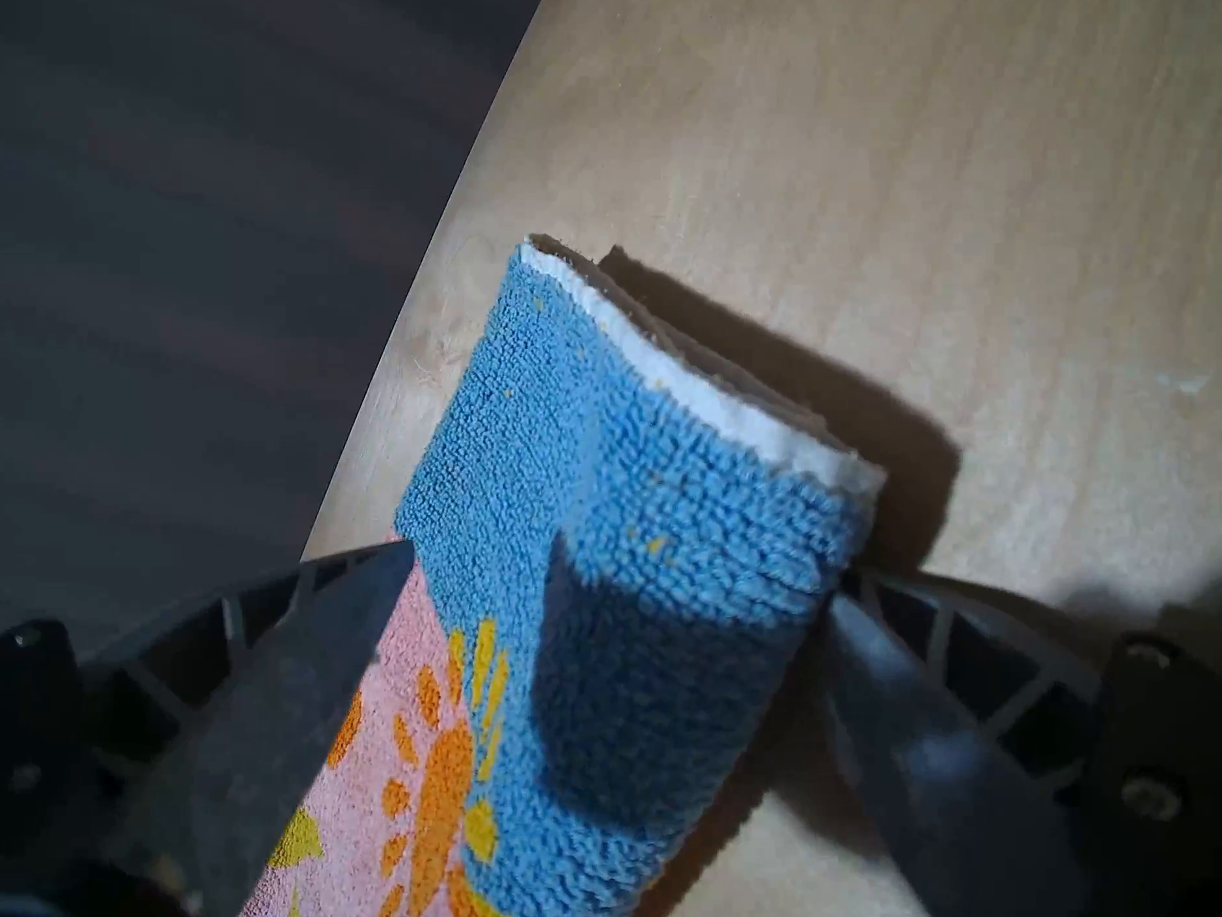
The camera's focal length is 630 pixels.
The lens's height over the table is 10.4 centimetres.
